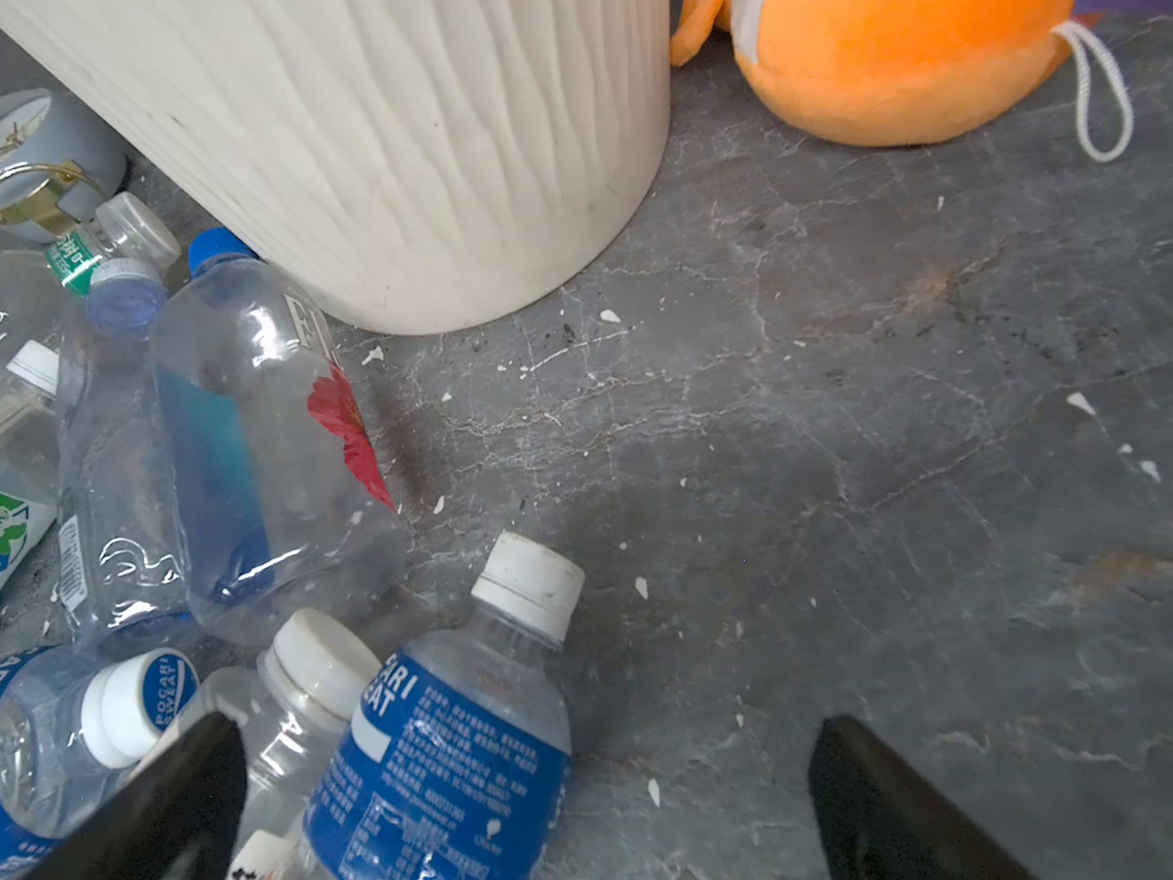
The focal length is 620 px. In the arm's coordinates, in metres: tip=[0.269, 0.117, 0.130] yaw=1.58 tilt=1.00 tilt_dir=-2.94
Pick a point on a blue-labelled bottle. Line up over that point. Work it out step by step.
Blue-labelled bottle: pixel (450, 772)
Spot straight below the gripper: (631, 747)
Offset right in the picture: about -0.036 m
Offset up in the picture: about -0.005 m
Picture right, in the arm's axes = (cos(yaw), sin(yaw)) = (cos(1.58), sin(1.58)) = (-0.009, 1.000)
Picture up, in the arm's axes = (-sin(yaw), cos(yaw)) = (-1.000, -0.009)
Move = offset right * picture right + offset up * picture up = -0.036 * (-0.009, 1.000) + (-0.005) * (-1.000, -0.009) = (0.005, -0.036) m
Target = tip + move = (0.269, 0.117) + (0.005, -0.036) = (0.274, 0.081) m
Length of the move = sqrt(0.005^2 + (-0.036)^2) = 0.036 m
Lined up already (within 0.02 m)? 0.036 >= 0.02, so no
